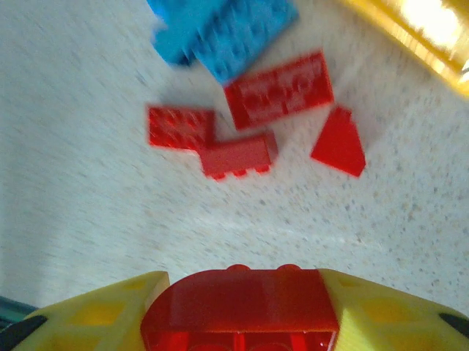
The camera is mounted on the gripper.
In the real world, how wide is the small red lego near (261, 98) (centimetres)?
3 cm
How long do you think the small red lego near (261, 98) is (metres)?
0.06 m
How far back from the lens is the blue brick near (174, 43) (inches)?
7 in
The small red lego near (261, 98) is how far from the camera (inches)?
7 in
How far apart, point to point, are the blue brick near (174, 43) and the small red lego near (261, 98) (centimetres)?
6 cm
